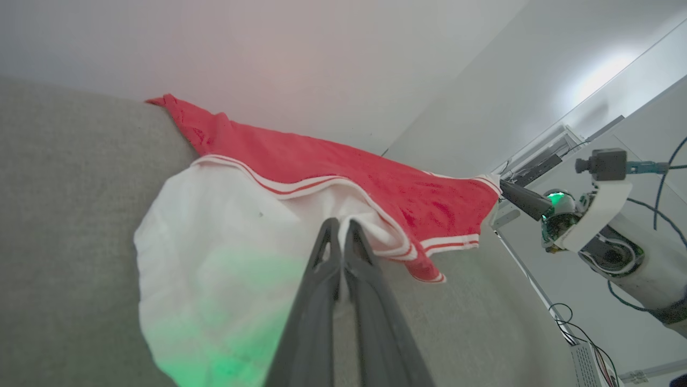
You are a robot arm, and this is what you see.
Q: Which one is closer to the lens, point (99, 314) or point (106, 234), in this image?
A: Point (99, 314)
Q: Point (45, 250) is how far from the camera, in cm?
A: 15.1 cm
Q: Estimate how far point (128, 316) lies from point (47, 200) in the physical scene. In cm, please.
A: 10.0 cm
Q: Camera-to-point (47, 200) range, in cm?
A: 16.9 cm
